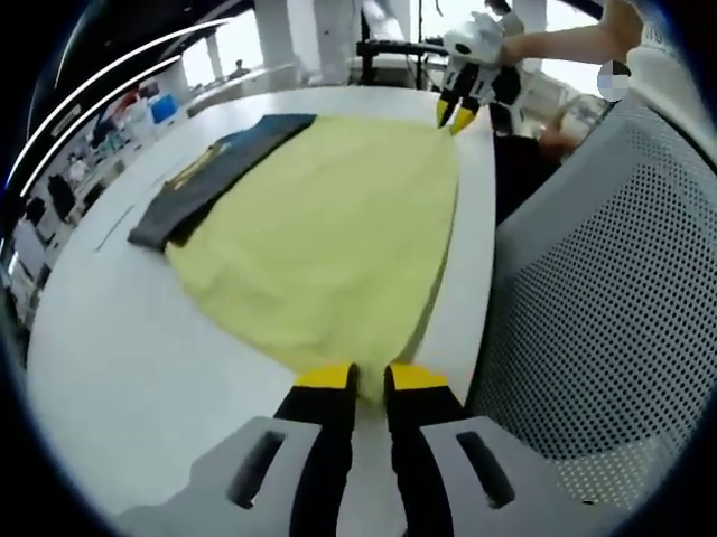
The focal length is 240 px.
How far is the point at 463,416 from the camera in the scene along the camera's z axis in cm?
6.3

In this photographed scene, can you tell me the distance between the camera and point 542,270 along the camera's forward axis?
13.2 cm

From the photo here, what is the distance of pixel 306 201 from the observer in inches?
8.22

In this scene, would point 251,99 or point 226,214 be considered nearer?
point 226,214

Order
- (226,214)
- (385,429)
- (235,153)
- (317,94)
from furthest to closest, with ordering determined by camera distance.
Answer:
(317,94), (235,153), (226,214), (385,429)

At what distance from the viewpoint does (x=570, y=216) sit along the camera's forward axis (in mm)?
116

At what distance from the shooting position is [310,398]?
77mm

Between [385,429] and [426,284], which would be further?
[426,284]

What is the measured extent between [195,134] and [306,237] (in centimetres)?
60.2

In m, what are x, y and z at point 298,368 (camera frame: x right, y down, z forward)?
(-0.040, 0.060, 0.122)

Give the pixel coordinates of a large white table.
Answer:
(123, 369)

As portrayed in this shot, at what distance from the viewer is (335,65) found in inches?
114.48

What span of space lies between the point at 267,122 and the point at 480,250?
0.413m

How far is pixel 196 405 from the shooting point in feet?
0.343

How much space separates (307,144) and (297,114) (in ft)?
0.423

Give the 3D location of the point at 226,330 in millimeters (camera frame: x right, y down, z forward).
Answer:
(-97, 46, 138)

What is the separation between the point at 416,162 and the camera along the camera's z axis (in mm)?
242

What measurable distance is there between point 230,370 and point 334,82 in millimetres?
3875
